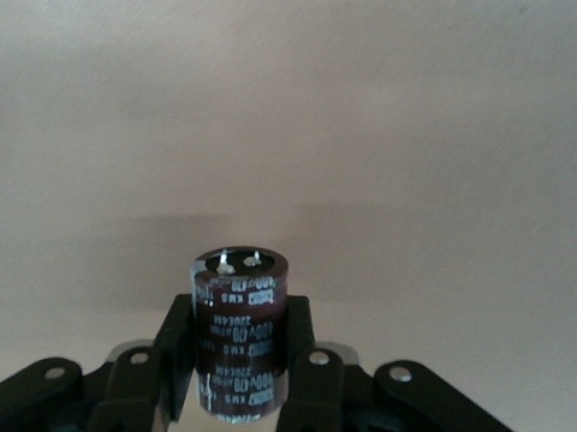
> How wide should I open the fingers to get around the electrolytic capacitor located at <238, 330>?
Close to 2.6 cm.
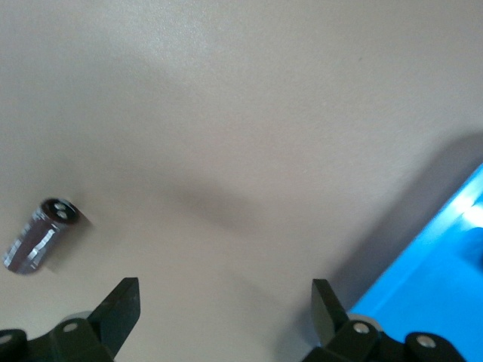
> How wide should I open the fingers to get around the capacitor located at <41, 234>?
Close to 2.6 cm.
